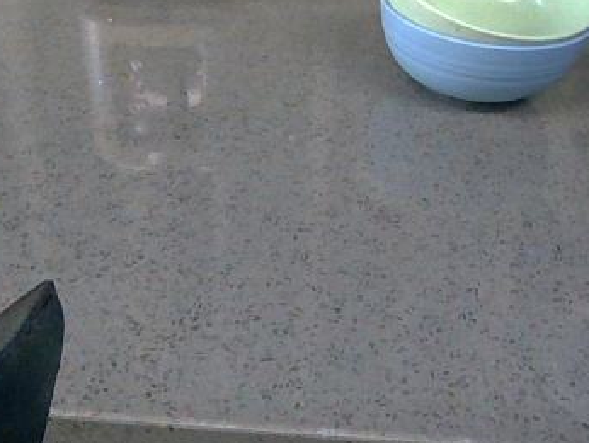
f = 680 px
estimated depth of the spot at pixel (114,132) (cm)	37.8
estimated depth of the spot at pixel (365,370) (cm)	25.4
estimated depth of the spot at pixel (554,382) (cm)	25.5
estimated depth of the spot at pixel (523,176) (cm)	36.4
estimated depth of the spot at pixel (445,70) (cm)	39.5
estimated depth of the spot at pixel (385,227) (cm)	32.2
